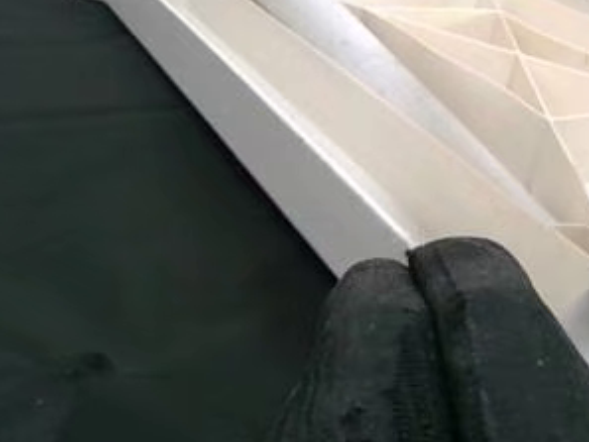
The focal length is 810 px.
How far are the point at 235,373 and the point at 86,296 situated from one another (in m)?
0.06

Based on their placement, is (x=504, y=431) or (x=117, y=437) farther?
(x=117, y=437)

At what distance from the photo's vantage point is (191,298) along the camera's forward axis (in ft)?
0.88

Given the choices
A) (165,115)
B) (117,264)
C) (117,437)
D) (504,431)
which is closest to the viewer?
(504,431)

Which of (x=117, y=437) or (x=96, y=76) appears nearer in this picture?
(x=117, y=437)

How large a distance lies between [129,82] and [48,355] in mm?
195

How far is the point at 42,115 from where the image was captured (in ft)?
1.23

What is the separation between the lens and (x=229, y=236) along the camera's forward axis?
29.3 centimetres

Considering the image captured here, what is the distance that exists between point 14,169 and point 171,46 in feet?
0.29

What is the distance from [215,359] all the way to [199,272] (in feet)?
0.14

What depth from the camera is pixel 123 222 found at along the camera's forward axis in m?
0.30

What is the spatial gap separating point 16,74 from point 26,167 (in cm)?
9.8

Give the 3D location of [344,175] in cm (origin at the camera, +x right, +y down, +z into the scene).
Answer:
(1.5, -1.4, 24.1)

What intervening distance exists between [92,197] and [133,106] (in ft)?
0.26

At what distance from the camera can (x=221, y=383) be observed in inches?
9.26

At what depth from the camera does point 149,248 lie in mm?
290

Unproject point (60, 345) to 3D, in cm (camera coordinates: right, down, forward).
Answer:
(-6.8, 3.6, 24.4)

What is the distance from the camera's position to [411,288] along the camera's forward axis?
0.271 ft

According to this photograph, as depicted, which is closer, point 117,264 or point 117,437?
point 117,437

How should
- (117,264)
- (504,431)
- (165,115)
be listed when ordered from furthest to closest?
(165,115) > (117,264) > (504,431)

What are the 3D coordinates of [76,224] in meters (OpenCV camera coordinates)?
(-0.078, 0.001, 0.301)

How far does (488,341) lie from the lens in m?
0.07

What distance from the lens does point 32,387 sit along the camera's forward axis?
0.23 meters
